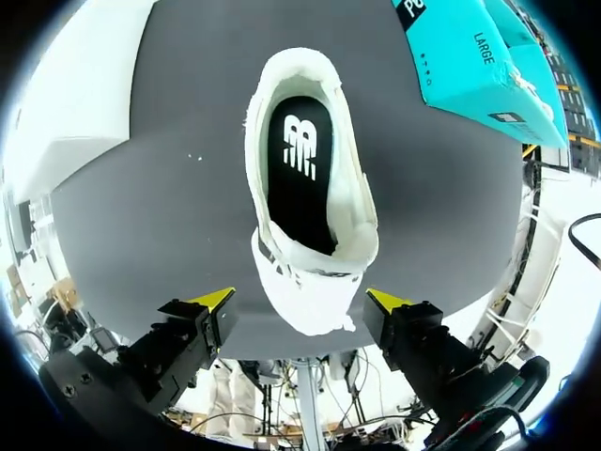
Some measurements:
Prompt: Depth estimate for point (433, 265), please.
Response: About 271 mm.

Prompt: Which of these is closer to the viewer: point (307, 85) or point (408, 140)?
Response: Point (307, 85), I think.

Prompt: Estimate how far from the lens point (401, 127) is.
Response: About 208 mm from the camera.

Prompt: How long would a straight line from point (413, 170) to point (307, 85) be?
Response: Around 180 mm, point to point.

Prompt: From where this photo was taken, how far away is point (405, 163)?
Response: I'd estimate 222 mm.

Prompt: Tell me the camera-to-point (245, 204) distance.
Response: The depth is 222 mm.

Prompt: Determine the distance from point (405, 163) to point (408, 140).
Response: I'd say 32 mm.

